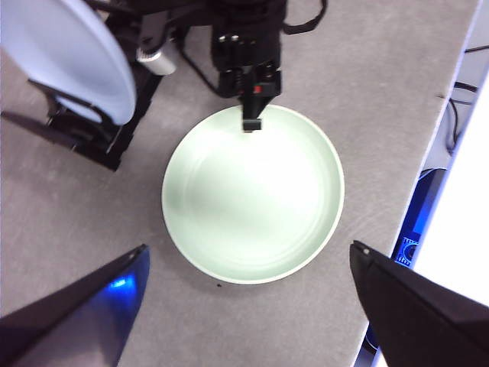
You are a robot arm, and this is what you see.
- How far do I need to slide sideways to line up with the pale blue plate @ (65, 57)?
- Best guess: 0.219 m to the left.
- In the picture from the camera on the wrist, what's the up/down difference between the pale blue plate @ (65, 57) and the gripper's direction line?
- You need 0.067 m up.
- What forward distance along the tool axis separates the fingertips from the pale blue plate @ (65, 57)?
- 0.325 m from the fingertips.
